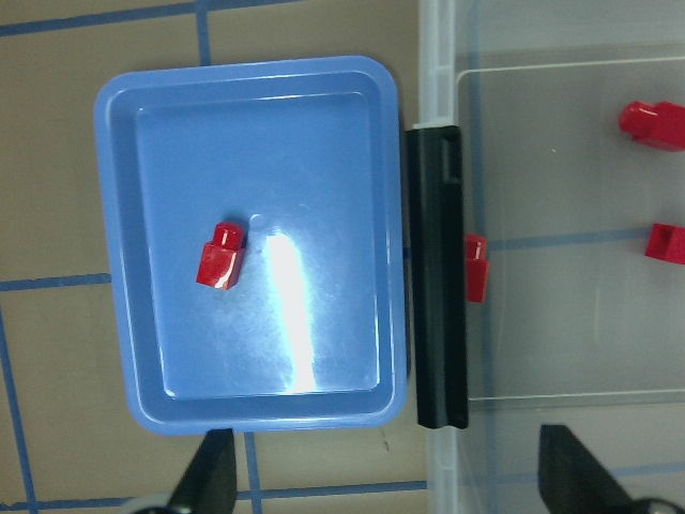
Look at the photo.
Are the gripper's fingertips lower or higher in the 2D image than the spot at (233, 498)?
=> higher
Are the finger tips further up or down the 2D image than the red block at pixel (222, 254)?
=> down
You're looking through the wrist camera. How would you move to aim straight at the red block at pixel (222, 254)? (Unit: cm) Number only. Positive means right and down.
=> (-12.3, -3.0)
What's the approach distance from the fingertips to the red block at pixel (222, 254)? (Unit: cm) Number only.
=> 28.1
